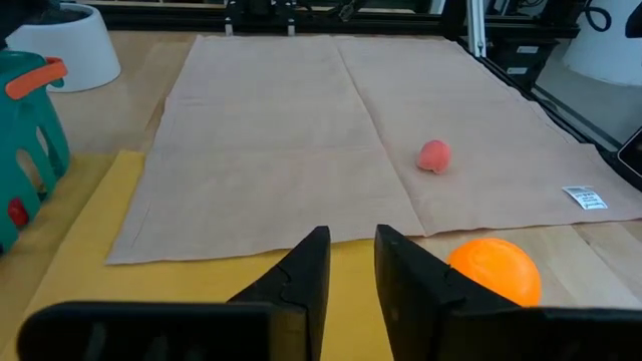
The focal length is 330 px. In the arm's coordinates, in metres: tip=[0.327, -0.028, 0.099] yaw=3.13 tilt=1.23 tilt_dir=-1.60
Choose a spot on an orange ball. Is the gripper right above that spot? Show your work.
Orange ball: at (489, 260)
Going straight down, the gripper lands: below the image
Offset right in the image ≈ 0.088 m
Offset up in the image ≈ 0.044 m
Image right, in the arm's axes = (cos(yaw), sin(yaw)) = (cos(3.13), sin(3.13)) = (-1.000, 0.012)
Image up, in the arm's axes = (-sin(yaw), cos(yaw)) = (-0.012, -1.000)
Move = offset right × image right + offset up × image up = 0.088 × (-1.000, 0.012) + 0.044 × (-0.012, -1.000) = (-0.089, -0.043) m
Goal = tip + move = (0.327, -0.028) + (-0.089, -0.043) = (0.238, -0.071) m
Distance to move = √((-0.089)² + (-0.043)²) = 0.099 m
Lined up (within 0.02 m)? 0.099 ≥ 0.02, so no
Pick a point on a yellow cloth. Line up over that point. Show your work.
Yellow cloth: at (204, 281)
Going straight down, the gripper lands: below the image
Offset right in the image ≈ -0.083 m
Offset up in the image ≈ 0.050 m
Image right, in the arm's axes = (cos(yaw), sin(yaw)) = (cos(3.13), sin(3.13)) = (-1.000, 0.012)
Image up, in the arm's axes = (-sin(yaw), cos(yaw)) = (-0.012, -1.000)
Move = offset right × image right + offset up × image up = -0.083 × (-1.000, 0.012) + 0.050 × (-0.012, -1.000) = (0.082, -0.051) m
Goal = tip + move = (0.327, -0.028) + (0.082, -0.051) = (0.409, -0.079) m
Distance to move = √(0.082² + (-0.051)²) = 0.097 m
Lined up to begin with (within 0.02 m)? 0.097 ≥ 0.02, so no
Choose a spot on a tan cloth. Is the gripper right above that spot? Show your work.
Tan cloth: at (275, 159)
Going straight down, the gripper lands: below the image
Offset right in the image ≈ -0.051 m
Offset up in the image ≈ 0.180 m
Image right, in the arm's axes = (cos(yaw), sin(yaw)) = (cos(3.13), sin(3.13)) = (-1.000, 0.012)
Image up, in the arm's axes = (-sin(yaw), cos(yaw)) = (-0.012, -1.000)
Move = offset right × image right + offset up × image up = -0.051 × (-1.000, 0.012) + 0.180 × (-0.012, -1.000) = (0.049, -0.181) m
Goal = tip + move = (0.327, -0.028) + (0.049, -0.181) = (0.376, -0.209) m
Distance to move = √(0.049² + (-0.181)²) = 0.188 m
Lined up (within 0.02 m)? 0.188 ≥ 0.02, so no
